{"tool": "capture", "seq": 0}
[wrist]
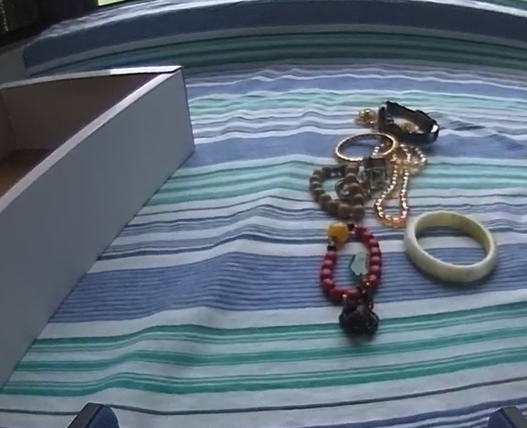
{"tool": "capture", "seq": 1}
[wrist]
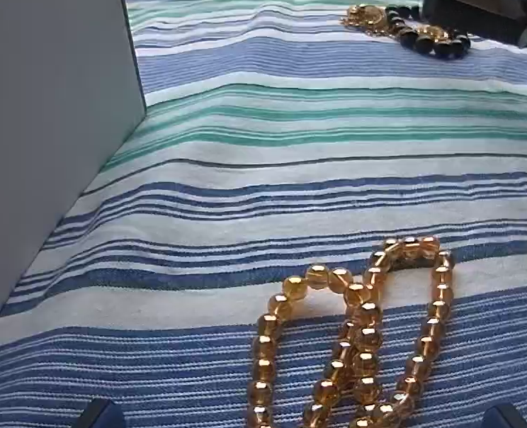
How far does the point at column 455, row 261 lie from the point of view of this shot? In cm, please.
13.9
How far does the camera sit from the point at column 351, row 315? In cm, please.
12.5
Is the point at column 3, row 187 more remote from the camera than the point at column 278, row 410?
Yes
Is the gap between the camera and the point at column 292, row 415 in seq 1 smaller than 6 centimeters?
No
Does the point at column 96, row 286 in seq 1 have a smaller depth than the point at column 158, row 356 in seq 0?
Yes
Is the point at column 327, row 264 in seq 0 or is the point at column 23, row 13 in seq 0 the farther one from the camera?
point at column 23, row 13 in seq 0
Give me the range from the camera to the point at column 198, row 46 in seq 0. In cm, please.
73.5
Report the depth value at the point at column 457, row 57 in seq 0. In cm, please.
73.2
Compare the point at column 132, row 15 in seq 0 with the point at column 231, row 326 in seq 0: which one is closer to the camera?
point at column 231, row 326 in seq 0
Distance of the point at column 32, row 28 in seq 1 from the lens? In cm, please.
13.1
